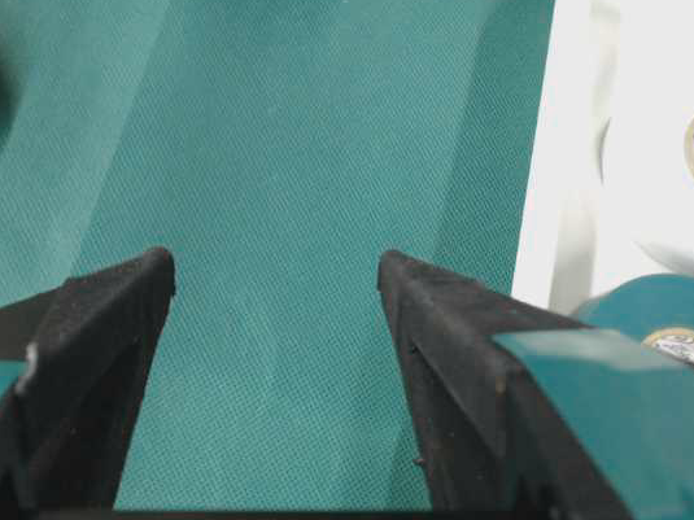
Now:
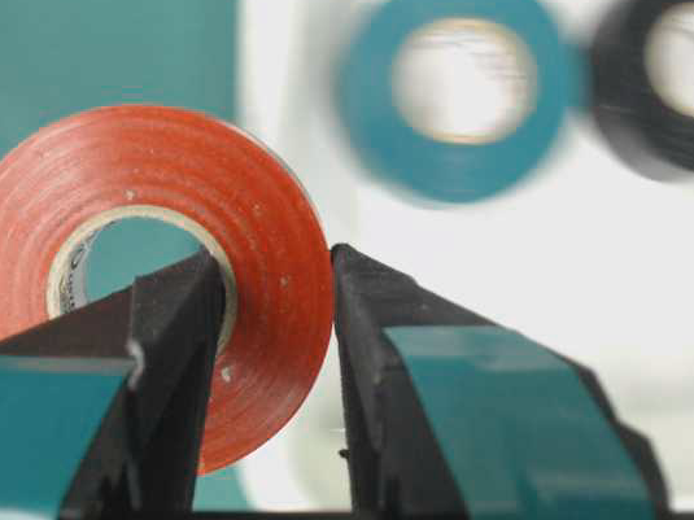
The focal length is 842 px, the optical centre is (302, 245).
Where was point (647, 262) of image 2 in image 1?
out of view
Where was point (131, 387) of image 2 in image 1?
on the gripper
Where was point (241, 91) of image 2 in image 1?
hidden
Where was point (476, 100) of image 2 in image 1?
out of view
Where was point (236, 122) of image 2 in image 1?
hidden
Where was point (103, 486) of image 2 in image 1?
on the gripper
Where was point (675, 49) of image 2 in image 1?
out of view
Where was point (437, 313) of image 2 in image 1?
on the gripper
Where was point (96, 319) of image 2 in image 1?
on the gripper
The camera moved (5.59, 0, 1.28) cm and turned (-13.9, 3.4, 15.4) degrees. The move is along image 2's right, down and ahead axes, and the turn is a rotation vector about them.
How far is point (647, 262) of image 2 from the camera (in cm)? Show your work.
Same point in image 1: out of view, so can't triangulate
Depth: about 26.9 cm
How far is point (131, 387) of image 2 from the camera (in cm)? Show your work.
Same point in image 1: it moves with the camera, so can't triangulate
Depth: about 8.6 cm
